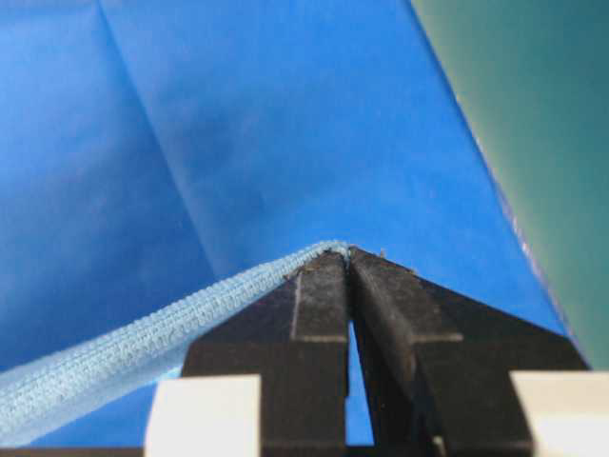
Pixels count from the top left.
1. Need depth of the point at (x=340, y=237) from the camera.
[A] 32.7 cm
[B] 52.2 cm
A
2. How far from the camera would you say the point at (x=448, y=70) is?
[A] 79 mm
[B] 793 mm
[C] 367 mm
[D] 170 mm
C
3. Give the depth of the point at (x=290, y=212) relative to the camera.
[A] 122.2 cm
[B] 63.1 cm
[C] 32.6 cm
C
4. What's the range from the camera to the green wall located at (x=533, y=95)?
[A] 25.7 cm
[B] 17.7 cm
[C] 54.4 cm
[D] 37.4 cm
D
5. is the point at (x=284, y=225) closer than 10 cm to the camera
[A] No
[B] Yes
A
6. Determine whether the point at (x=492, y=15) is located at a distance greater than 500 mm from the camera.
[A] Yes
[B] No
B
